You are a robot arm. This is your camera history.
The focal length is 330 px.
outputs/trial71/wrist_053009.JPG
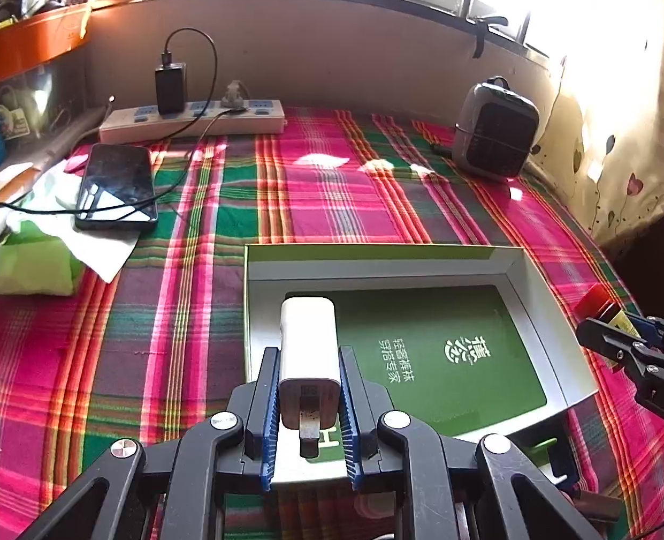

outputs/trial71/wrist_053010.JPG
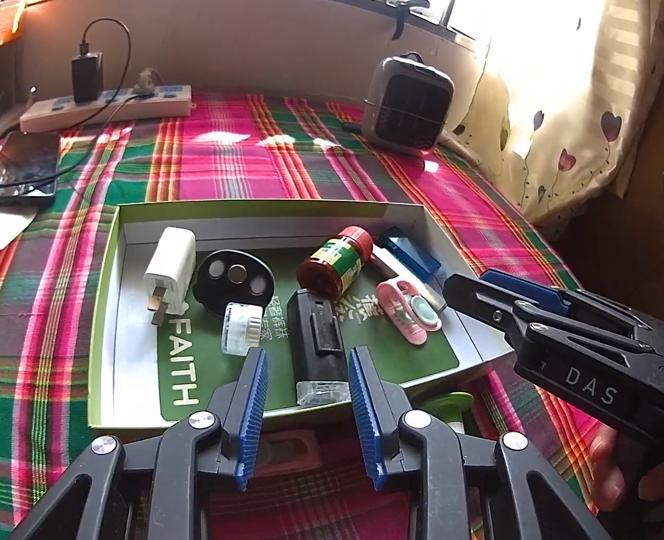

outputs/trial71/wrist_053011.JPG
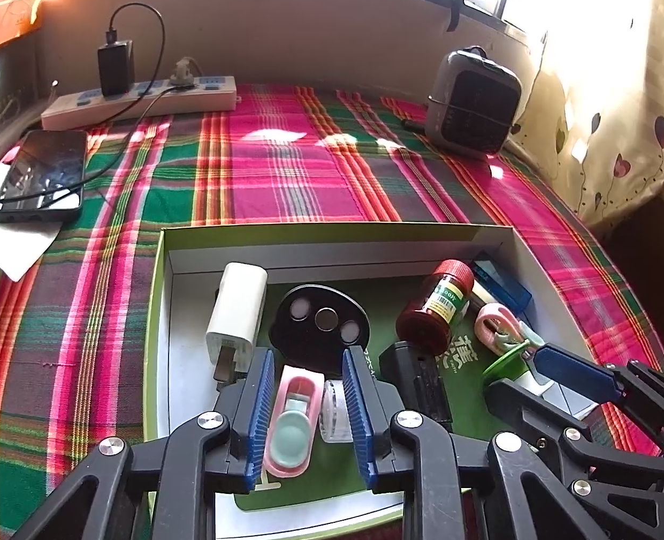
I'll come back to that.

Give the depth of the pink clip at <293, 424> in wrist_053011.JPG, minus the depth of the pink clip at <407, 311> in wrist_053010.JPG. -92mm
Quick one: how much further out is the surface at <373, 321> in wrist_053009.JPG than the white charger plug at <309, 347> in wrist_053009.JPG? 125mm
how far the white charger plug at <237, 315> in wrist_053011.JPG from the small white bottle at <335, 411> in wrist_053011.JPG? 56mm
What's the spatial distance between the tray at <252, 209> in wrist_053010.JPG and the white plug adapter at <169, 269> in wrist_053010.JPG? 82mm
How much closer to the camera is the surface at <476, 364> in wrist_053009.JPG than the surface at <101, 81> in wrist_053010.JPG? 102mm
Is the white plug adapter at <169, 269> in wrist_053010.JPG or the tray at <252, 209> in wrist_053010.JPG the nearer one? the white plug adapter
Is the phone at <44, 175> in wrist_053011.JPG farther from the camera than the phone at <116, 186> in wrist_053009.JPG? no
